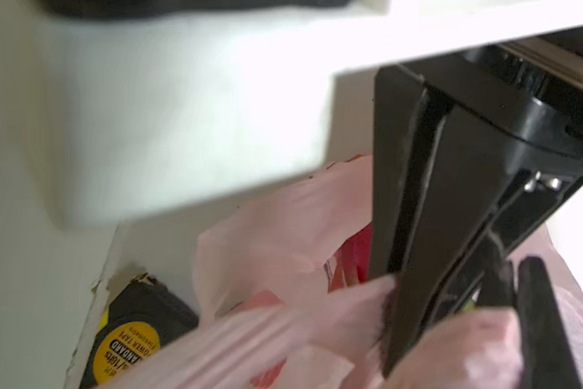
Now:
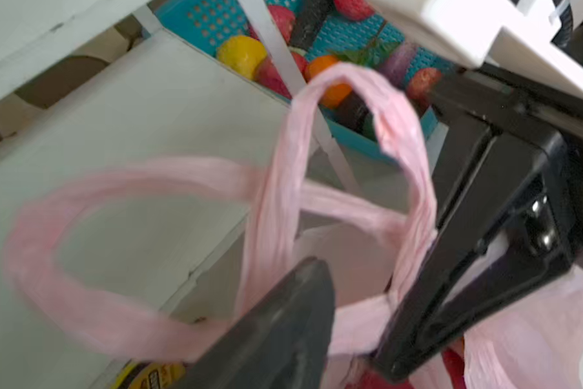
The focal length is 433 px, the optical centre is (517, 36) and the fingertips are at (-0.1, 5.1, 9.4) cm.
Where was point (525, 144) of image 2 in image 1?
[492, 130]
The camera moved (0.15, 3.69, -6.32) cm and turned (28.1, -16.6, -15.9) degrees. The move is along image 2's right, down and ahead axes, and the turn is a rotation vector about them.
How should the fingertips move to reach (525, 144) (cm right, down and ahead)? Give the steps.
Match in image 1: (492, 130)
Lens distortion: small
With the camera's turn undone = (492, 130) rotated by (-28.1, 16.6, 15.9) degrees = (562, 412)
Disparity in y = 412 - 144 = 268 px
Pixels from centre = 412 - 36 = 376 px
Depth = (focal length * move down - pixels from centre * move ahead) / disparity = (433 * 3.69 - 376 * (-6.32)) / 268 = (1597.77 - (-2376.32)) / 268 = 3974.09 / 268 = 14.8 cm
Right of the camera: about 0.3 cm
Down from the camera: about 3.5 cm
Offset = (right, down, depth) - fingertips = (0.3, 3.5, 14.8) - (-0.1, 5.1, 9.4) = (0.4, -1.6, 5.4) cm
Would closing now pinch that exact spot? no
